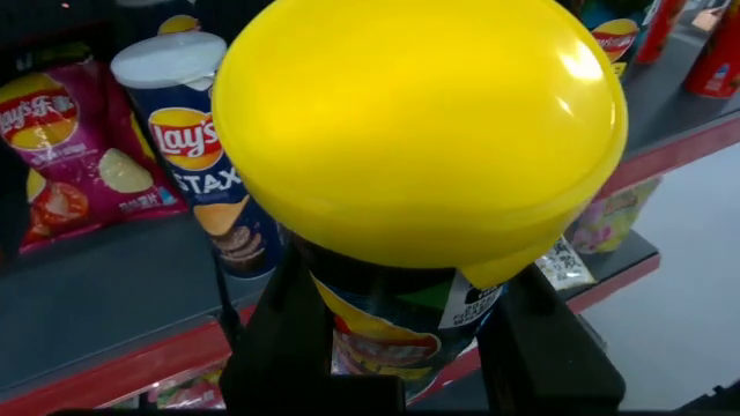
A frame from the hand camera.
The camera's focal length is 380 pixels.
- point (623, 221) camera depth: 83 centimeters.
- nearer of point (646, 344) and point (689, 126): Point (689, 126).
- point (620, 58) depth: 37 centimeters.
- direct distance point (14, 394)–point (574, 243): 95 centimeters.
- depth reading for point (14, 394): 28 centimeters.
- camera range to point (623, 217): 83 centimeters.
